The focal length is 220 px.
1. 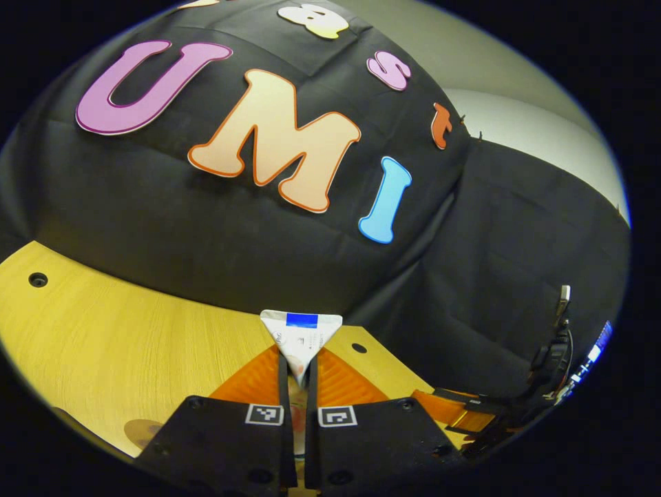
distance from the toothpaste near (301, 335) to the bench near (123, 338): 33 centimetres
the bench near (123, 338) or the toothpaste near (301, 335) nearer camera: the toothpaste
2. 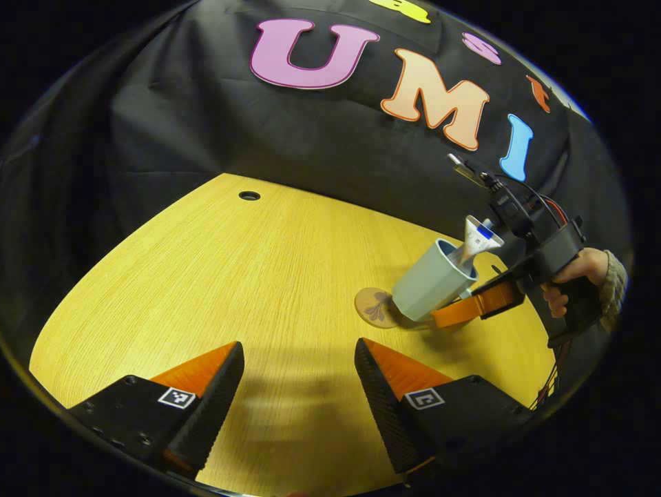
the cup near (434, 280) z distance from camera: 25 centimetres
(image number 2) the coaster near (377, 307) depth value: 32 centimetres
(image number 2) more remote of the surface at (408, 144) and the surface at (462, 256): the surface at (408, 144)
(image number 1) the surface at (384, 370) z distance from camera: 50 centimetres
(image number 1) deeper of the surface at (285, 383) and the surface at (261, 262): the surface at (261, 262)
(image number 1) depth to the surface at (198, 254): 40 centimetres
